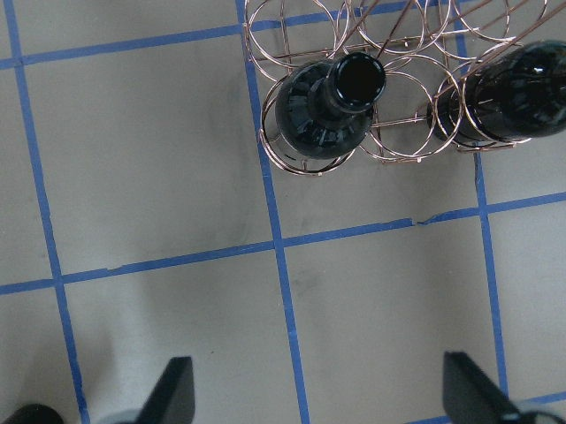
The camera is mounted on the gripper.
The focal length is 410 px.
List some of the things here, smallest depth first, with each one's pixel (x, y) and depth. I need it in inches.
dark glass bottle: [325, 109]; 9.9 in
dark glass bottle: [522, 94]; 11.5 in

